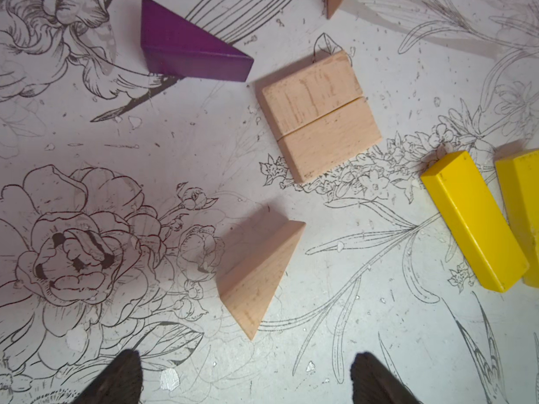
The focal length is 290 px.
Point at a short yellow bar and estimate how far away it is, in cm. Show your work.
Position in the image: (452, 179)
Endpoints: (441, 159), (511, 285)
Size in pixels = √((511 - 441)² + (285 - 159)²) = 144 px
Physical size ≈ 9.5 cm
Distance = focal length × physical size / size in pixels = 290 × 9.5 / 144 = 19.1 cm
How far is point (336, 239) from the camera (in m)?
0.194
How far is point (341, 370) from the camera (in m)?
0.193
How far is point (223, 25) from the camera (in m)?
0.184
